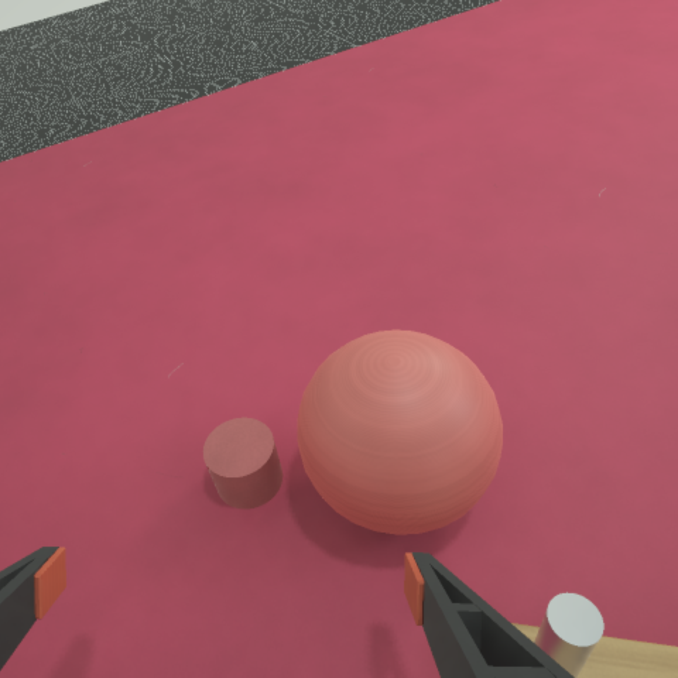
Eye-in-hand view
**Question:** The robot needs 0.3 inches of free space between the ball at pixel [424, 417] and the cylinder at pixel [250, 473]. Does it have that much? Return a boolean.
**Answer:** True

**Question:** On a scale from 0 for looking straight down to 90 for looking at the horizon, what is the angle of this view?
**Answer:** ~46°

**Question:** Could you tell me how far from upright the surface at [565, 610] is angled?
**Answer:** ~90°

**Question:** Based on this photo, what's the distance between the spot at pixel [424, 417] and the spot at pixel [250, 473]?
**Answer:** ~2.8 inches

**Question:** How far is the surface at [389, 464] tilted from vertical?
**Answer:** ~39°

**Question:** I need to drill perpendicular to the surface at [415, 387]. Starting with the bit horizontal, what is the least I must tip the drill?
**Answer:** ~70°

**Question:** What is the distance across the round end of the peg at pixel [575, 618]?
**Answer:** ~0.4 inches

